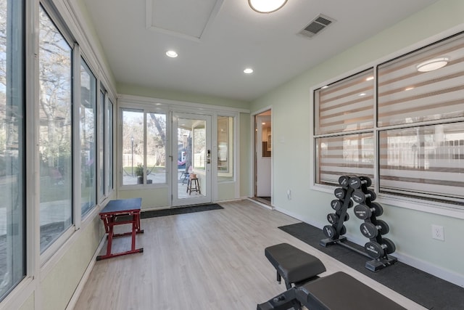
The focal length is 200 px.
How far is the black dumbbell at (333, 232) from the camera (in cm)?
261.9
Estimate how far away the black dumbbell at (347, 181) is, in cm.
246.7
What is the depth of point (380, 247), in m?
2.09
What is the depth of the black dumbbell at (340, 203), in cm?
257.7
